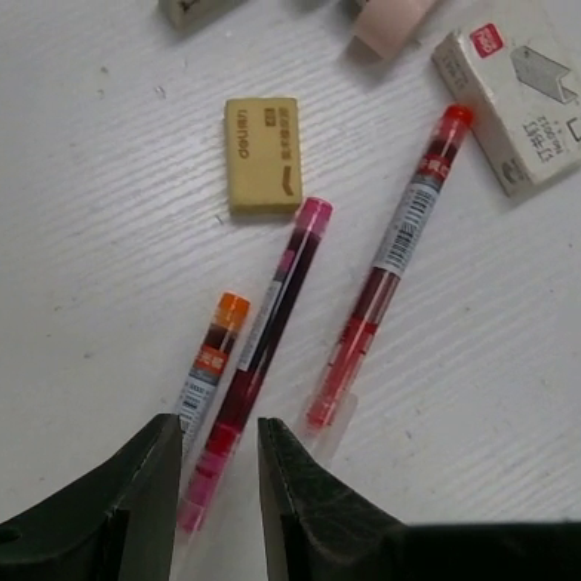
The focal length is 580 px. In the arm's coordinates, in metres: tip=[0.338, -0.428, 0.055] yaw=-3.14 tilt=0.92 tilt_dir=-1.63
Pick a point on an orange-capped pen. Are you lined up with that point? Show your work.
Orange-capped pen: pixel (215, 353)
Spot straight below the gripper: (213, 419)
Offset right in the image: about 0.001 m
Offset up in the image: about 0.020 m
Image right, in the arm's axes = (cos(yaw), sin(yaw)) = (cos(-3.14), sin(-3.14)) = (-1.000, -0.002)
Image up, in the arm's axes = (-sin(yaw), cos(yaw)) = (0.002, -1.000)
Move = offset right * image right + offset up * image up = 0.001 * (-1.000, -0.002) + 0.020 * (0.002, -1.000) = (-0.001, -0.020) m
Target = tip + move = (0.338, -0.428) + (-0.001, -0.020) = (0.337, -0.448) m
Distance to move = sqrt((-0.001)^2 + (-0.020)^2) = 0.02002 m
Lined up (within 0.02 m)? 0.02002 >= 0.02, so no
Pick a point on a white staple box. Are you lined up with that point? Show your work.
White staple box: pixel (522, 92)
Spot straight below the gripper: (213, 419)
Offset right in the image: about 0.094 m
Offset up in the image: about 0.100 m
Image right, in the arm's axes = (cos(yaw), sin(yaw)) = (cos(-3.14), sin(-3.14)) = (-1.000, -0.002)
Image up, in the arm's axes = (-sin(yaw), cos(yaw)) = (0.002, -1.000)
Move = offset right * image right + offset up * image up = 0.094 * (-1.000, -0.002) + 0.100 * (0.002, -1.000) = (-0.094, -0.100) m
Target = tip + move = (0.338, -0.428) + (-0.094, -0.100) = (0.244, -0.528) m
Distance to move = sqrt((-0.094)^2 + (-0.100)^2) = 0.137 m
Lined up (within 0.02 m)? 0.137 >= 0.02, so no
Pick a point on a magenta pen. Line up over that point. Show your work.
Magenta pen: pixel (263, 334)
Spot straight below the gripper: (213, 419)
Offset right in the image: about 0.015 m
Offset up in the image: about 0.026 m
Image right, in the arm's axes = (cos(yaw), sin(yaw)) = (cos(-3.14), sin(-3.14)) = (-1.000, -0.002)
Image up, in the arm's axes = (-sin(yaw), cos(yaw)) = (0.002, -1.000)
Move = offset right * image right + offset up * image up = 0.015 * (-1.000, -0.002) + 0.026 * (0.002, -1.000) = (-0.015, -0.026) m
Target = tip + move = (0.338, -0.428) + (-0.015, -0.026) = (0.323, -0.454) m
Distance to move = sqrt((-0.015)^2 + (-0.026)^2) = 0.030 m
Already lined up (within 0.02 m)? 0.030 >= 0.02, so no
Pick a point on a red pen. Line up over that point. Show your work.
Red pen: pixel (392, 267)
Spot straight below the gripper: (213, 419)
Offset right in the image: about 0.055 m
Offset up in the image: about 0.047 m
Image right, in the arm's axes = (cos(yaw), sin(yaw)) = (cos(-3.14), sin(-3.14)) = (-1.000, -0.002)
Image up, in the arm's axes = (-sin(yaw), cos(yaw)) = (0.002, -1.000)
Move = offset right * image right + offset up * image up = 0.055 * (-1.000, -0.002) + 0.047 * (0.002, -1.000) = (-0.055, -0.047) m
Target = tip + move = (0.338, -0.428) + (-0.055, -0.047) = (0.283, -0.475) m
Distance to move = sqrt((-0.055)^2 + (-0.047)^2) = 0.072 m
Already lined up (within 0.02 m)? 0.072 >= 0.02, so no
